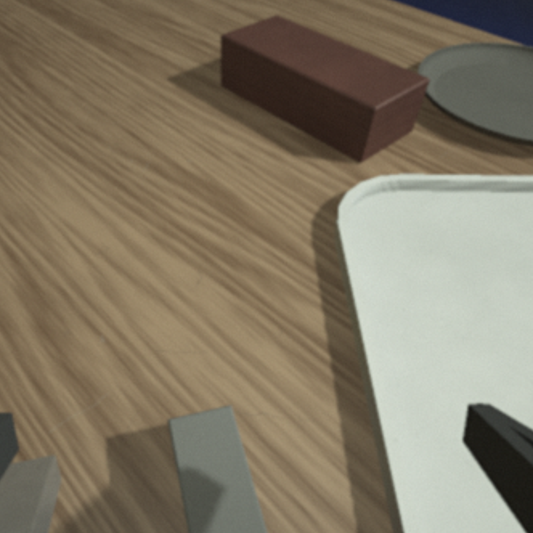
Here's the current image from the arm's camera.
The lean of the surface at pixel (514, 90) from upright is 90 degrees.
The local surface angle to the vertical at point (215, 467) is 90 degrees.
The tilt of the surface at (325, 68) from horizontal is 0 degrees.
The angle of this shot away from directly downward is 44 degrees.
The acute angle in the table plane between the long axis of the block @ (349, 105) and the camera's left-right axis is 45 degrees.
